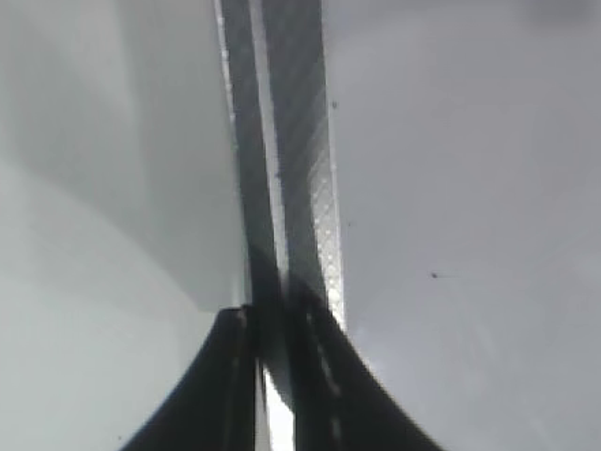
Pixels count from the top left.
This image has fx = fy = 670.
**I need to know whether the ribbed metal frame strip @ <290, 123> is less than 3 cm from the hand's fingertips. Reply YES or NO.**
NO

